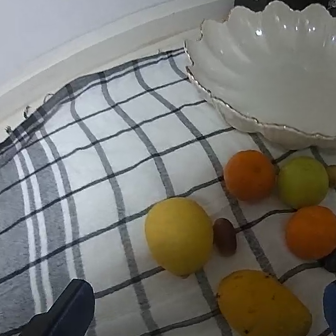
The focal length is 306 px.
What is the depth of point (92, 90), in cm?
40.8
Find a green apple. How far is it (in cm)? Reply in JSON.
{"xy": [303, 181], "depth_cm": 25.3}
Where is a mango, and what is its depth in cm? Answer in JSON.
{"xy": [264, 306], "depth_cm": 20.4}
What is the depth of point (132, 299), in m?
0.250
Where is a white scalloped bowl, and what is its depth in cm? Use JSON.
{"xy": [304, 80], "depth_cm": 37.2}
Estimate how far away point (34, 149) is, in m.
0.369
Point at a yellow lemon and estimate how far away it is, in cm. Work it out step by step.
Location: (178, 235)
Edge pixels: (178, 197), (178, 276)
Size in the image = 276 - 197 = 79 px
Physical size: about 6.3 cm
Depth = focal length * physical size / size in the image = 306 * 6.3 / 79 = 24.4 cm
